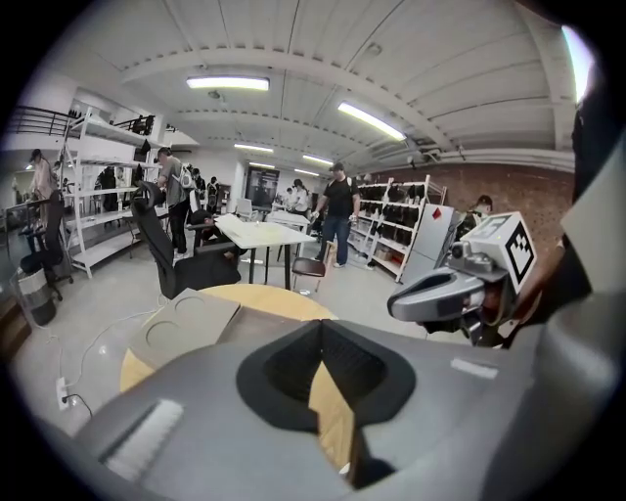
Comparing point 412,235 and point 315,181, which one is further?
point 315,181

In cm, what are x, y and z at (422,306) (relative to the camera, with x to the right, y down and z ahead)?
(11.1, 5.9, 12.8)

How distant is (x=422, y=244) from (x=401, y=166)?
2.295 meters

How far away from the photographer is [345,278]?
2442mm

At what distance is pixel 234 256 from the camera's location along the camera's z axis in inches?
52.56

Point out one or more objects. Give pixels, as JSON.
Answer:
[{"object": "lid", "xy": [181, 324]}]

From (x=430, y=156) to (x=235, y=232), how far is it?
3.480 meters

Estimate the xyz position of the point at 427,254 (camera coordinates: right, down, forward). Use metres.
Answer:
(1.851, 0.085, 2.086)

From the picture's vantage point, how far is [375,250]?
3.401 metres

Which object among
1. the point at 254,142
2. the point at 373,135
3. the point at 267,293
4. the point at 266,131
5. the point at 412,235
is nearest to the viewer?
the point at 267,293

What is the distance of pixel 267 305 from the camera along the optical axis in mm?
471

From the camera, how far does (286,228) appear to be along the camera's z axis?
1.477 m

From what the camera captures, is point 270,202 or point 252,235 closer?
point 252,235

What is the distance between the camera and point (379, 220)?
126.51 inches

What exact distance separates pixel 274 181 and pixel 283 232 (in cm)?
474.8

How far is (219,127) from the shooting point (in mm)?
3038

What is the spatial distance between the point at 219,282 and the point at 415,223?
288.5 cm

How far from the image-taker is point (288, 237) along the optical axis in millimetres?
1213
